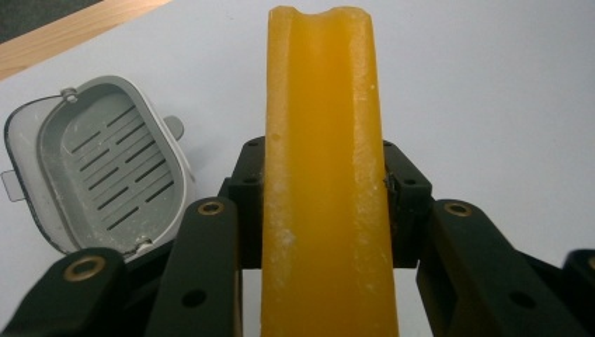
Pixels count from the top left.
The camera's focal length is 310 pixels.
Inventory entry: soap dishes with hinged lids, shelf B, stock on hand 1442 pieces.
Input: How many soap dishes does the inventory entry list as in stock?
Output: The entry lists 1442 pieces in stock.
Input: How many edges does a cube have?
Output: A cube has twelve edges.
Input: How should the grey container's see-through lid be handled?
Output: Gently, without straining the hinge.
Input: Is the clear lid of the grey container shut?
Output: No, the clear lid is open.
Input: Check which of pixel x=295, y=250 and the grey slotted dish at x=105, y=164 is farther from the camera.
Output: grey slotted dish at x=105, y=164
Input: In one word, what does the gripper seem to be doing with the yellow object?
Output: Grasping
